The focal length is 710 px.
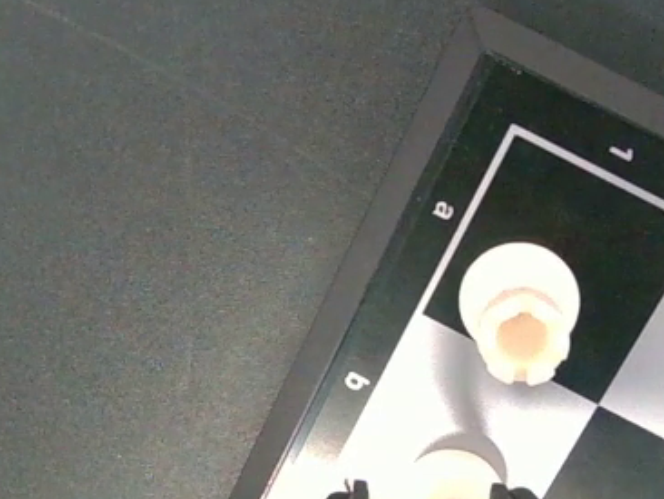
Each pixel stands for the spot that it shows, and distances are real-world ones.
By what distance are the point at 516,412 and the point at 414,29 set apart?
0.218 ft

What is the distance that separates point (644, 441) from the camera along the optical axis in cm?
10.7

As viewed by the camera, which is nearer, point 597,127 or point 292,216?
point 597,127

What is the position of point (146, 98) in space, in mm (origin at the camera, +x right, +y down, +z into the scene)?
(-34, -28, 136)

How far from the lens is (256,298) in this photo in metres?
0.136

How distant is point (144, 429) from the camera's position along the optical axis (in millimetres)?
147

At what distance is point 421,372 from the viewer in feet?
0.374

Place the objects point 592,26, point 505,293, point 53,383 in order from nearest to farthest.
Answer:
1. point 505,293
2. point 592,26
3. point 53,383

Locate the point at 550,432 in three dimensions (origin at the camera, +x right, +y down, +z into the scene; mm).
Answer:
(35, 29, 110)

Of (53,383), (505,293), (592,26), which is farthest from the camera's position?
(53,383)

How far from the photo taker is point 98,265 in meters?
0.143

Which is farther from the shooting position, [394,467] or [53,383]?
[53,383]

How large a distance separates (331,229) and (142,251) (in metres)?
0.038

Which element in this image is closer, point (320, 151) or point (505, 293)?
point (505, 293)

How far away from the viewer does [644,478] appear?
0.353 feet

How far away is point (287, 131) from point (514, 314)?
0.061 meters

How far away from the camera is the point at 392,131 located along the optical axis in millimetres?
125

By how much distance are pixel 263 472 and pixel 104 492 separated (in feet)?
0.153

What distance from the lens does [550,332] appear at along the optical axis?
0.083 metres

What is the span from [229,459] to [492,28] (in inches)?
3.75

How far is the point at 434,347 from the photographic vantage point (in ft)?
0.370

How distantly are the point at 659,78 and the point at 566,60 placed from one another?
22 mm

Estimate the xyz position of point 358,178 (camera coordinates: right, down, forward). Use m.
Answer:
(0.005, -0.013, 0.128)
